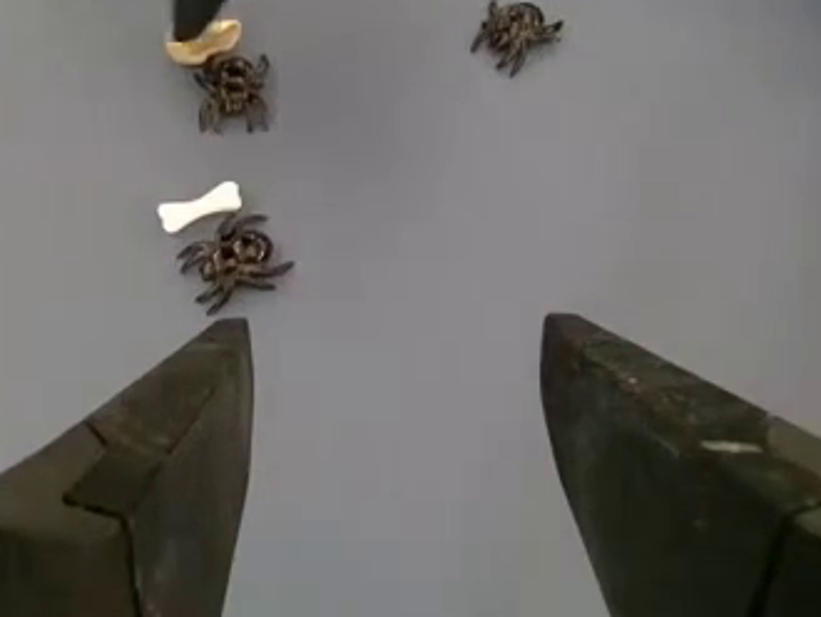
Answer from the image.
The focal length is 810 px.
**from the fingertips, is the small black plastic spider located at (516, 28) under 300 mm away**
yes

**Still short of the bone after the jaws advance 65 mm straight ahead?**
yes

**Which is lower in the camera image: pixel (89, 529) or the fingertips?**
Pixel (89, 529) is lower in the camera image.

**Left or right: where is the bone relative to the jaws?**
Compared with the jaws, the bone is off to the left.

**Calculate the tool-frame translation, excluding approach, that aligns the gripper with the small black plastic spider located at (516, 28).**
The in-plane displacement from the gripper axis to the small black plastic spider located at (516, 28) amounts to 55 mm to the right and 23 mm up.

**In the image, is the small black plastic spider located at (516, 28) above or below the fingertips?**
In the image, the small black plastic spider located at (516, 28) is above the fingertips.

